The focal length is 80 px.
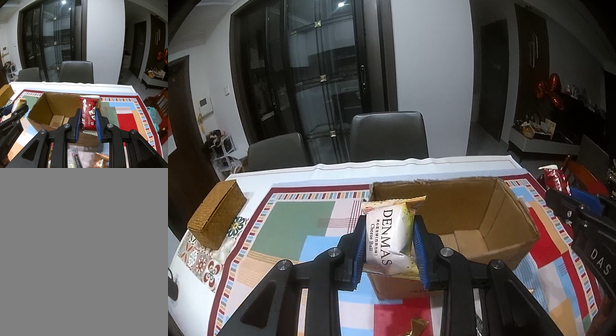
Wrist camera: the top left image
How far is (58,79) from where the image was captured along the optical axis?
1.706m

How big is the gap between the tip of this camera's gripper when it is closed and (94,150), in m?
0.232

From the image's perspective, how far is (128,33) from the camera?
8.384 ft

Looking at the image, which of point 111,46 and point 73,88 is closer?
point 73,88

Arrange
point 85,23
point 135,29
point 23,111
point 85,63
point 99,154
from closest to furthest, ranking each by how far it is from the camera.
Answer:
point 23,111
point 99,154
point 85,63
point 85,23
point 135,29

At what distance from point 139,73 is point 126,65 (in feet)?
3.092

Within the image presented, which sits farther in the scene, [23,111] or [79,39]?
[79,39]

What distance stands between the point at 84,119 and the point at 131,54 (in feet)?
11.731

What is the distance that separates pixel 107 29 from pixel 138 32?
2311 millimetres

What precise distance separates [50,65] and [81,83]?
1.198m

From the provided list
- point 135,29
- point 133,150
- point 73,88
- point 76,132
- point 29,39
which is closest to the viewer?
point 133,150

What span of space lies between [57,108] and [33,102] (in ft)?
0.820

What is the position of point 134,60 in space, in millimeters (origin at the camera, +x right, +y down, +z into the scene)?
(1982, -967, 2632)

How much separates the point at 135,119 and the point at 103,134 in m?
0.389

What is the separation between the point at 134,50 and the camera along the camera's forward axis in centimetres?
255.6

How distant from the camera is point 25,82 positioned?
72.4cm

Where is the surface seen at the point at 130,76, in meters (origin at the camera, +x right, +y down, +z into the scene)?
(1.645, -0.301, 2.487)

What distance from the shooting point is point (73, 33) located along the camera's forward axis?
3.734 ft

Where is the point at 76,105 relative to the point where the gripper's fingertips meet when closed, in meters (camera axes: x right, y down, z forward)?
(-0.041, 0.044, 0.191)

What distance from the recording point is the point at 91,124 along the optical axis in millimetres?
100

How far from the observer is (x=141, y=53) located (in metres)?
2.018

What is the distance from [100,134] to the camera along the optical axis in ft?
0.220

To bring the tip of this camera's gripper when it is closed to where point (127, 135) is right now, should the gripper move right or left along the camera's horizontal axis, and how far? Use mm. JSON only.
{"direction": "right", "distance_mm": 36}

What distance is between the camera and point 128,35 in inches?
103.04

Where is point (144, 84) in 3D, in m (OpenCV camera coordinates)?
(1.857, -0.018, 1.954)

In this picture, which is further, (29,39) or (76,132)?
(29,39)

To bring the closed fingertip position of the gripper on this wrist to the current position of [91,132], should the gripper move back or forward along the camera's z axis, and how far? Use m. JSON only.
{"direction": "back", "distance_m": 0.023}
